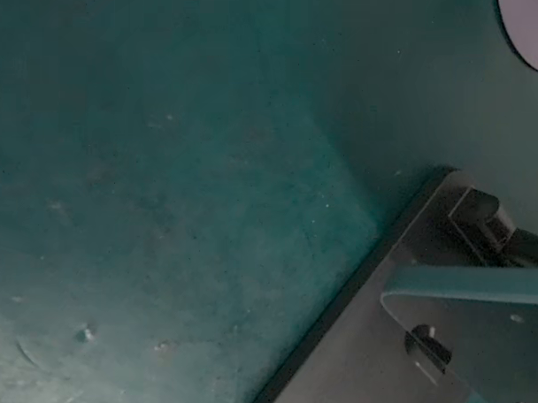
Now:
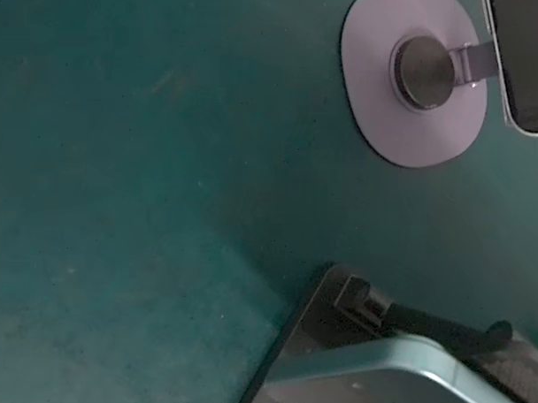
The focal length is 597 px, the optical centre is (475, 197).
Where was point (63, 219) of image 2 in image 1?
[166, 52]
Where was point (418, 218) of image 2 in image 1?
out of view
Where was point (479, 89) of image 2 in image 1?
out of view
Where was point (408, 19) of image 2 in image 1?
out of view
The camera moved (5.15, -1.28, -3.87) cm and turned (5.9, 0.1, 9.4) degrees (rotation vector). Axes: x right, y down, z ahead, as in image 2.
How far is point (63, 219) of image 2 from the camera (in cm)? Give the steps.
Match in image 1: (166, 52)
Lens distortion: small, but non-square pixels can throw off triangulation
Depth ≈ 19.7 cm
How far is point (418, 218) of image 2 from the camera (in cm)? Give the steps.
Match in image 1: out of view, so can't triangulate
Depth ≈ 28.9 cm
